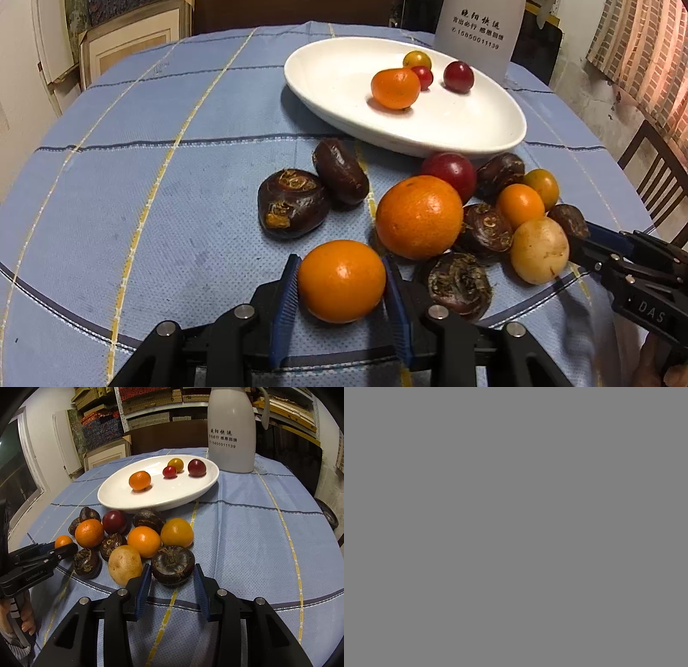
1. am i right that the spot at column 220, row 568 is further from camera than the tall white plastic thermos jug at column 231, row 430
True or false?
False.
2. I need the depth offset of the spot at column 216, row 623 relative to the spot at column 86, row 627, please. Answer in a sentence.
Compared with the spot at column 86, row 627, the spot at column 216, row 623 is farther from the lens by 0.053 metres.
3. Estimate how far from the lens the spot at column 128, row 578 is. Answer in a sentence.
The spot at column 128, row 578 lies at roughly 0.113 metres from the camera.
4. Compute the depth of the spot at column 169, row 622 in camera coordinates. Answer in a sentence.
From the lens, the spot at column 169, row 622 is about 0.103 metres away.
5. I want the depth gap: how far behind the spot at column 164, row 581 is the spot at column 284, row 518? Answer in a sentence.
Seen from the camera, the spot at column 284, row 518 lies further off than the spot at column 164, row 581 by about 0.053 metres.
